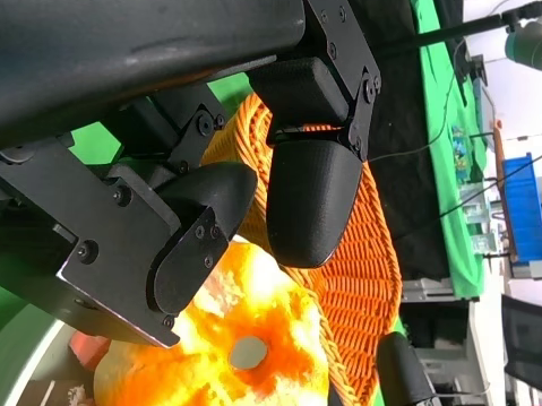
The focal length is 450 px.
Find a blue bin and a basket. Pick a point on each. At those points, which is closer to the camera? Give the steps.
Blue bin: at (519, 187), depth ≈ 107.0 cm
Basket: at (356, 287), depth ≈ 51.0 cm
Comparison: 51.0 < 107.0
Closer: basket
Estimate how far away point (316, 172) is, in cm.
12.0
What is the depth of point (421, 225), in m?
1.054
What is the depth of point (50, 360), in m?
0.221
